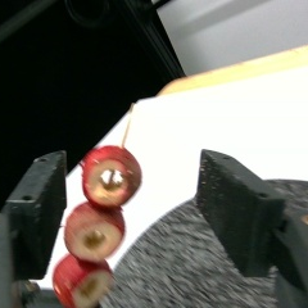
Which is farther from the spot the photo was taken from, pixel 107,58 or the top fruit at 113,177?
pixel 107,58
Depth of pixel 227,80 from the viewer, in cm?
Looks like 49.2 centimetres.
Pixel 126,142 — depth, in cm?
That's 50.0 centimetres.
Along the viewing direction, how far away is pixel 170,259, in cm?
Pixel 170,259 sits about 22.6 centimetres away.
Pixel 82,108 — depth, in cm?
Close to 143.2 centimetres.
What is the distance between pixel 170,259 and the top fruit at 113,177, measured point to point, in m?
The distance is about 0.132 metres.
